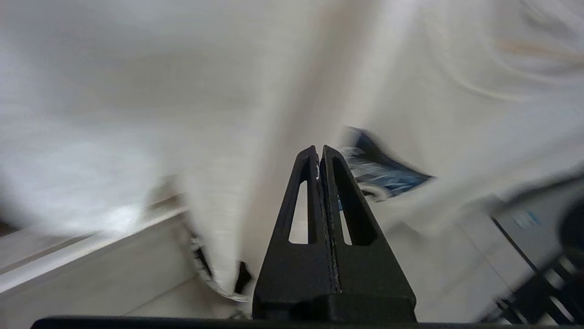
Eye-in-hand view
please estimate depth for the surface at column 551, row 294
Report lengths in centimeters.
46.2 centimeters
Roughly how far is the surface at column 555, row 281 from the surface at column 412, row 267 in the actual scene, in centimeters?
76.8 centimeters
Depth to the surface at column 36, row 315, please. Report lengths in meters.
0.973 meters
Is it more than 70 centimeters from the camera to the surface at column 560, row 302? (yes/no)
no
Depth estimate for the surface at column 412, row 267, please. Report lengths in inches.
47.3 inches
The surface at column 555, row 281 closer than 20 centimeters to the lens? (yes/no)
no
